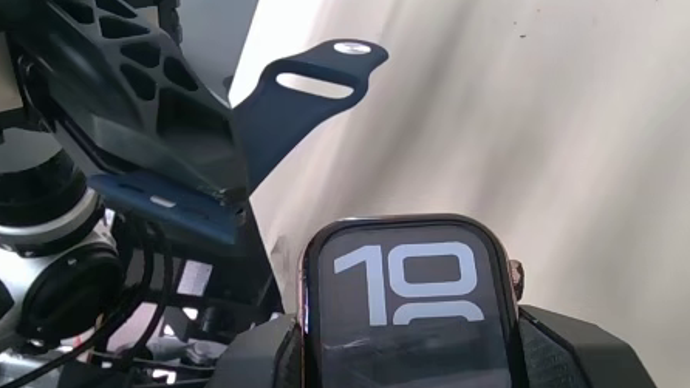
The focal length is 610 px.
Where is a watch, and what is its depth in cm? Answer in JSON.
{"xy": [410, 331], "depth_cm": 9.4}
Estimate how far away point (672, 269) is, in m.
0.135
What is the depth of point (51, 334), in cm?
34.7
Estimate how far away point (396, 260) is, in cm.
10.0
